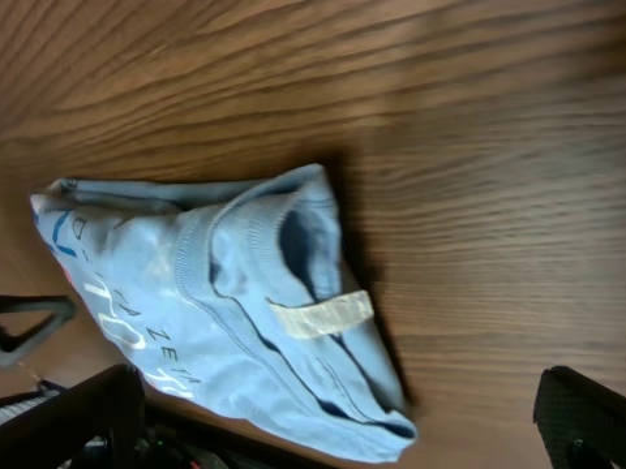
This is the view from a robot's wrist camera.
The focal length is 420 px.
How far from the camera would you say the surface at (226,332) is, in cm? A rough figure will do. 25 cm.
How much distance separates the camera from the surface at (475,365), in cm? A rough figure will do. 21 cm.
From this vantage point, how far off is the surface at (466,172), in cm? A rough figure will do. 15 cm.
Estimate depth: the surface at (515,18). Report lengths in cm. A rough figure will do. 11 cm.
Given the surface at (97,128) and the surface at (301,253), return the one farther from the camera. The surface at (97,128).
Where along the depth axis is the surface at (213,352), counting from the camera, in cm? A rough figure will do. 27 cm.
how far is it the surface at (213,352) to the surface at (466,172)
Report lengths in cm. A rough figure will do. 19 cm.
